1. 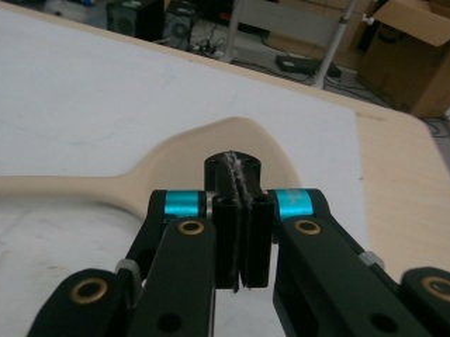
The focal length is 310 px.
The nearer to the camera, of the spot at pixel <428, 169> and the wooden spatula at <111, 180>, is the wooden spatula at <111, 180>.
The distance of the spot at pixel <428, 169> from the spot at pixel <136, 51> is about 33.2 centimeters.
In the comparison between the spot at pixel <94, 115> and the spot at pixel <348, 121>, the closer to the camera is the spot at pixel <94, 115>.
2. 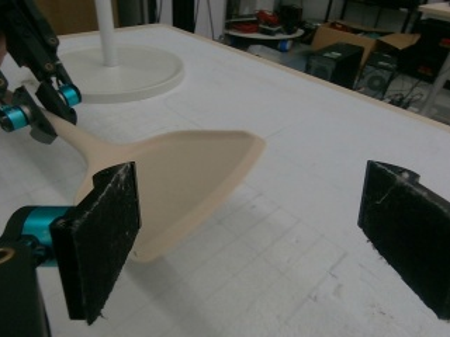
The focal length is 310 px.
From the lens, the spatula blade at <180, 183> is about 17.1 centimeters away.
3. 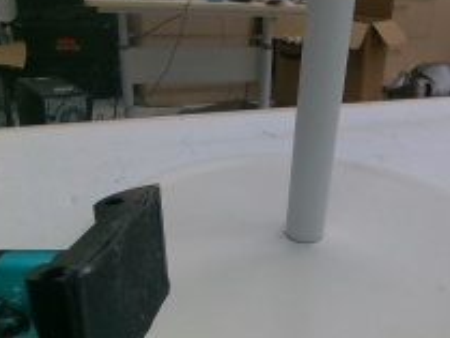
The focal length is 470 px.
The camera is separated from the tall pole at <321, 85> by 19.3 centimeters.
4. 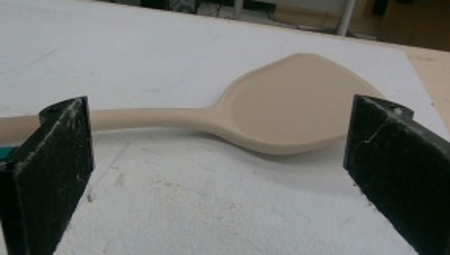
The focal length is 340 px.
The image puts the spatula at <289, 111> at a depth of 22.0 centimeters.
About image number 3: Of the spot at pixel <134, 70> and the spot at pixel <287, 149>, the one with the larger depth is the spot at pixel <134, 70>.
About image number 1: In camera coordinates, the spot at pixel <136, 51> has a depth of 35.7 centimeters.
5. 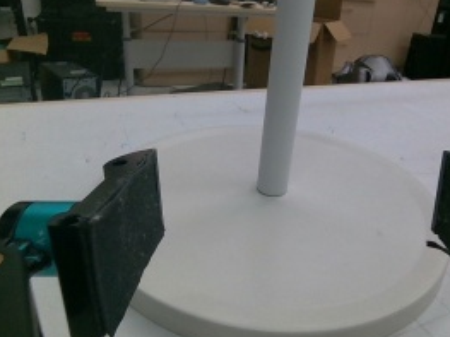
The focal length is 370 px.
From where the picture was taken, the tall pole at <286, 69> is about 19.1 centimeters away.
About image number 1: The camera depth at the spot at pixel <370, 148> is 31.6 centimeters.
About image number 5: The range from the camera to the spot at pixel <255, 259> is 17.8 centimeters.
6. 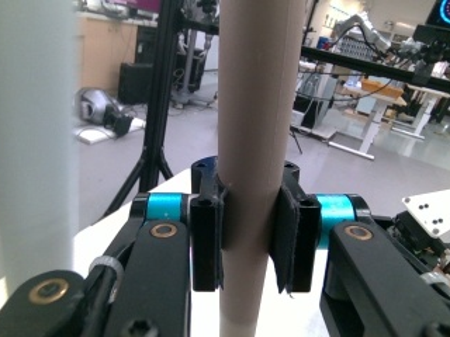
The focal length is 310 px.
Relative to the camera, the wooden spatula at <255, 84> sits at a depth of 7.4 centimeters.
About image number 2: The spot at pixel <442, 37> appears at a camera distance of 233.3 centimeters.
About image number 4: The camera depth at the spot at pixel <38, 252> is 6.6 centimeters.
